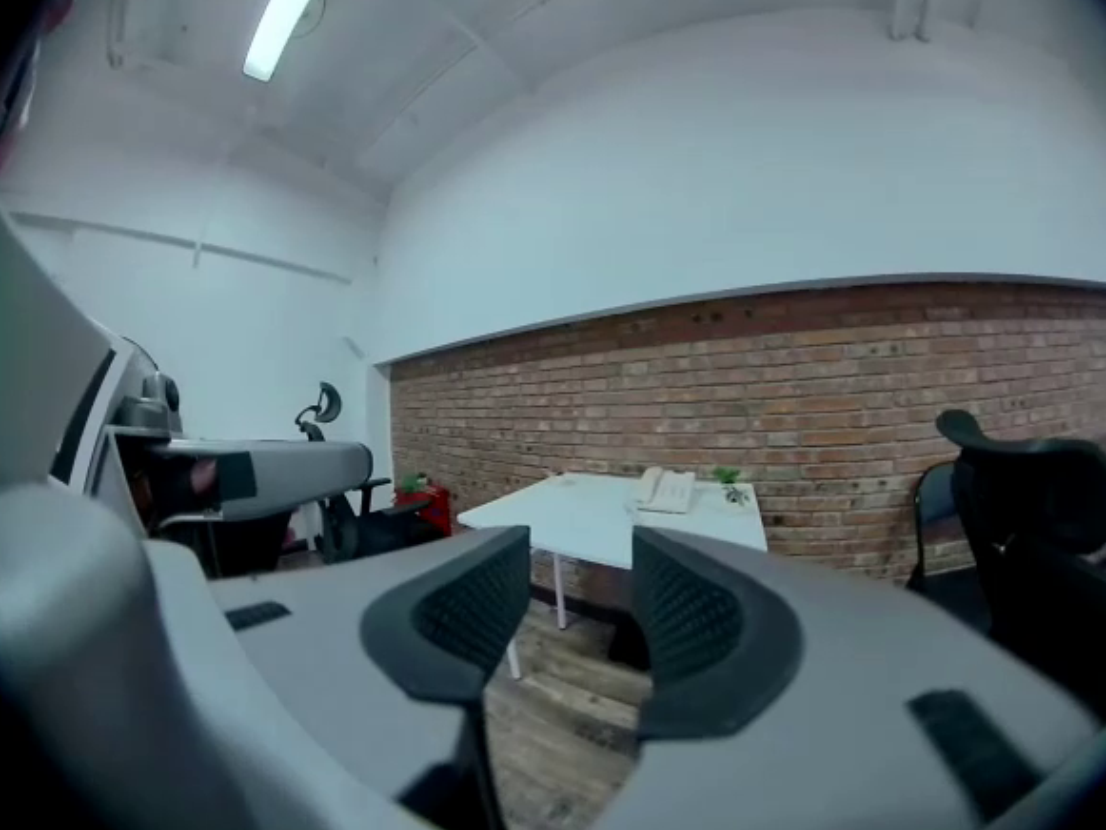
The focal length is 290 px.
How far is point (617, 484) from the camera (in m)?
1.047
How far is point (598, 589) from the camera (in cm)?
116.5
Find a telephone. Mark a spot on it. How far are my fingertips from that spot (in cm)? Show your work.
Where the fingertips would meet: at (562, 521), depth ≈ 10.7 cm
Telephone: at (663, 490), depth ≈ 81.2 cm
Ahead = object depth − fingertip depth = 81.2 − 10.7 = 70.5 cm
Right of the fingertips ≈ 25.5 cm
Down from the fingertips ≈ 25.8 cm
Straight-line distance = √(ahead² + right² + down²) = √(70.5² + 25.5² + 25.8²) = 79.3 cm
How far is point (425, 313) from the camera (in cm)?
164.1
